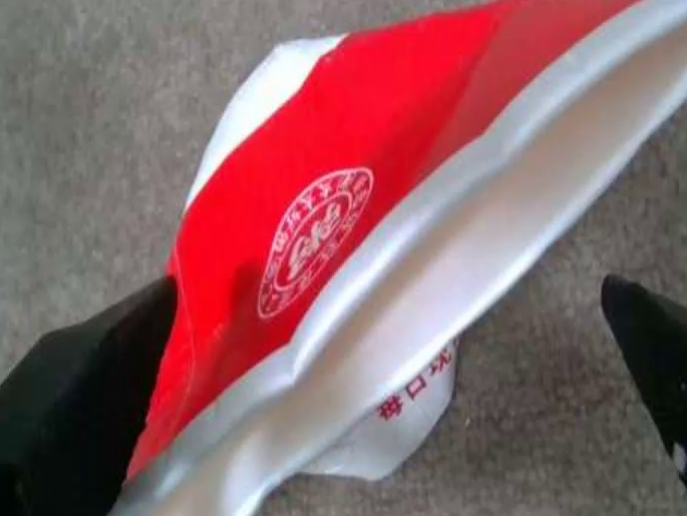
Please estimate how far point (x=425, y=475) lies from point (x=403, y=423). Answer in millimeters. Roughly is fine.
15 mm
Please estimate how far point (x=580, y=249) lies from point (x=523, y=493). Answer in millimeters. Roughly is fine.
58 mm
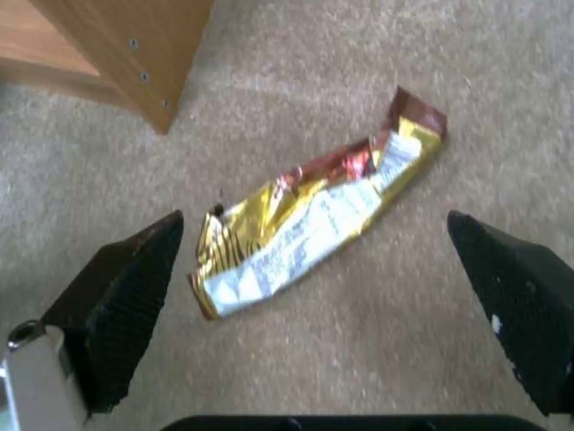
Please estimate how far the gold wrapper near (x=318, y=210) lies from point (x=25, y=183). Answer in millimeters. Roughly is fine.
327 mm
Please estimate how far point (x=182, y=157) lies from point (x=180, y=379). Answer in millimeters. Roughly is fine.
149 mm
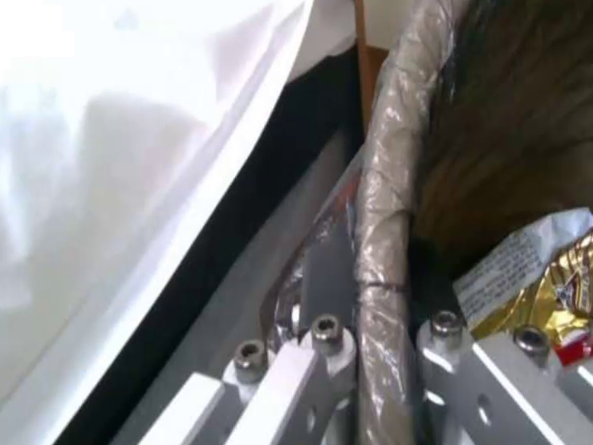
Please estimate how far point (x=173, y=160) lies from the gold wrapper near (x=557, y=282). Answer in millimeters. Roughly is fine.
241 mm
Please estimate how far point (x=235, y=80) lies from point (x=587, y=277). Answer in millimeters. Roughly is fine.
239 mm
